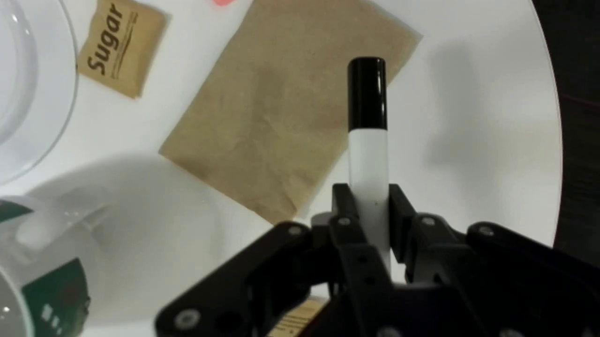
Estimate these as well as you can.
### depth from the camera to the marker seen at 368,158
Estimated at 0.151 m.

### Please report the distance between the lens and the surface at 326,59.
I'd estimate 0.228 m.

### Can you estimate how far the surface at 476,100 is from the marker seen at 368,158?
About 0.130 m, straight-line.

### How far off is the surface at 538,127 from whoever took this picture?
Roughly 0.238 m.

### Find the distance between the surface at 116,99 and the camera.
The depth is 0.235 m.

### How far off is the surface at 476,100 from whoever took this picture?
Depth: 0.235 m.

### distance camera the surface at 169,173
Approximately 0.241 m.

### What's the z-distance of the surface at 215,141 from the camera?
I'd estimate 0.235 m.

